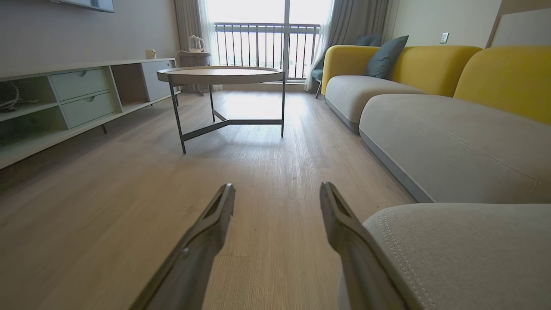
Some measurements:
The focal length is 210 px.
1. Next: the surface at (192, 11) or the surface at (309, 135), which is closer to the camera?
The surface at (309, 135).
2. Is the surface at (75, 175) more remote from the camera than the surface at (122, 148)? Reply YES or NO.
NO.
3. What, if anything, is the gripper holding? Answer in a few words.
Nothing, it is empty
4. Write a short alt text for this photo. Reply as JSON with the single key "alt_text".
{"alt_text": "An open gripper in a living room with a yellow and grey sofa, a round table, a low cabinet and a bright window."}
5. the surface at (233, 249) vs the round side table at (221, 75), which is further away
The round side table at (221, 75).
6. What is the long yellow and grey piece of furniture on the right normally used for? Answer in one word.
Sitting
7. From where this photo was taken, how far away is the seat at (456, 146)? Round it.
0.6 m.
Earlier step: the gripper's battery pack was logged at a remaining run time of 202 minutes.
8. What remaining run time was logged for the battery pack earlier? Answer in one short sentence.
The logged remaining run time was 202 minutes.
